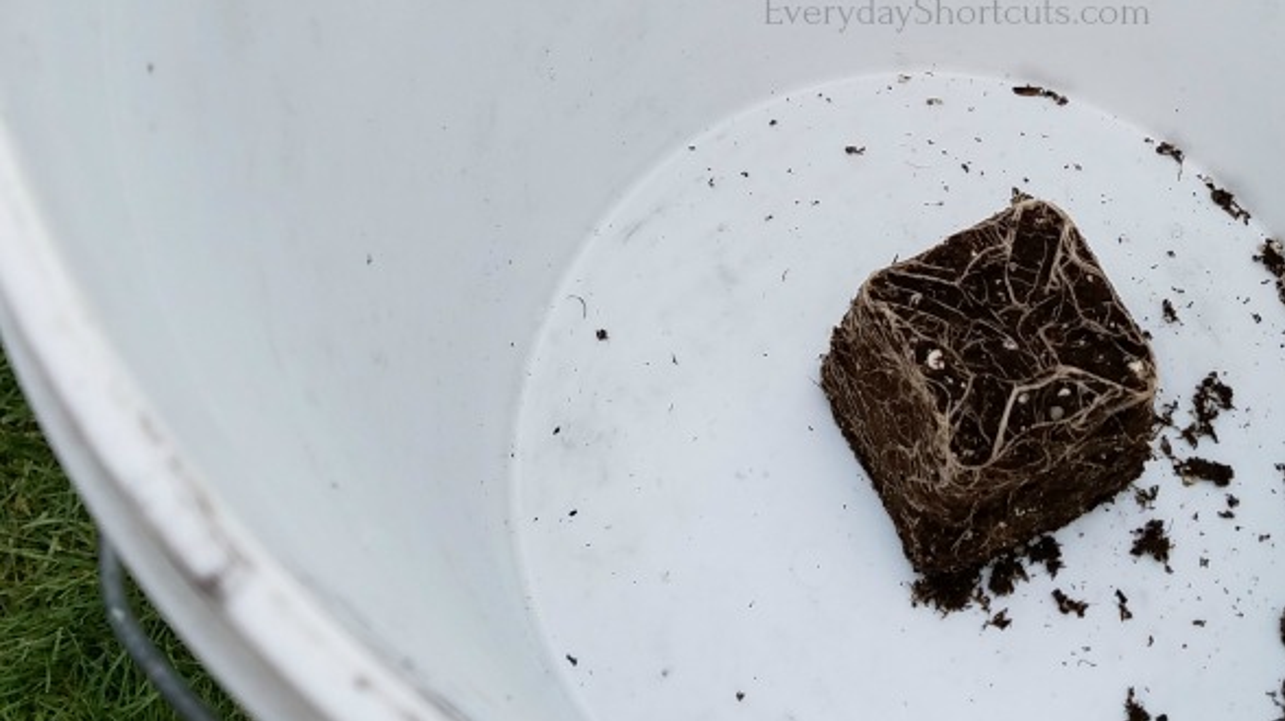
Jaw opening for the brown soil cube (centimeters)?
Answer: 9.0 centimetres
